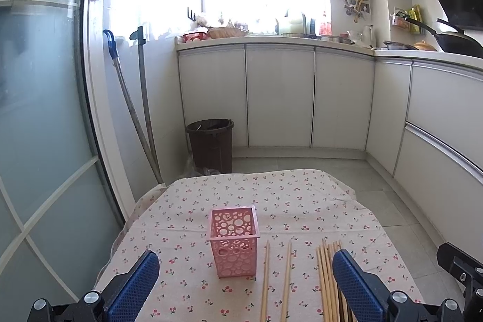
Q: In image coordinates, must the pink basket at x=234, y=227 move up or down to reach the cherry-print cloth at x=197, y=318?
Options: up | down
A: down
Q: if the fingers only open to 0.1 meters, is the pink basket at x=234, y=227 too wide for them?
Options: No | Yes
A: No
